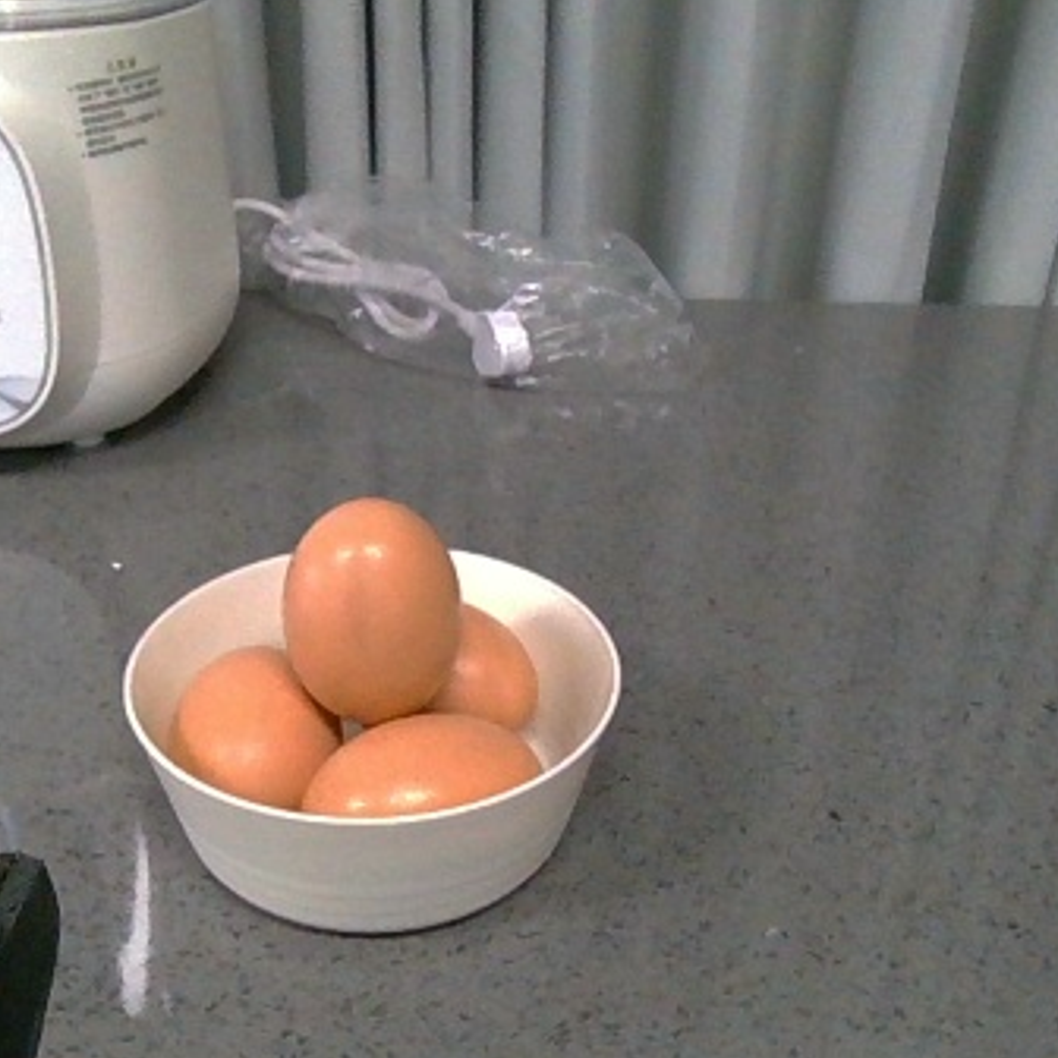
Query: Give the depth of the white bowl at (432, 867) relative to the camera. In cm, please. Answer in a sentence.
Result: The range from the camera to the white bowl at (432, 867) is 27.0 cm.
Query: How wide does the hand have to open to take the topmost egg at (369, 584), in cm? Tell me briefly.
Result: In reality, the topmost egg at (369, 584) is 4.1 cm wide.
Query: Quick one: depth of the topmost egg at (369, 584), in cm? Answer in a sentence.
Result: In this image, the depth of the topmost egg at (369, 584) is roughly 28.3 cm.
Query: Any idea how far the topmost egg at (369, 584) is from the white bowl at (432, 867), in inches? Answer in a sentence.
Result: The Euclidean distance from the topmost egg at (369, 584) to the white bowl at (432, 867) measures 2.5 in.
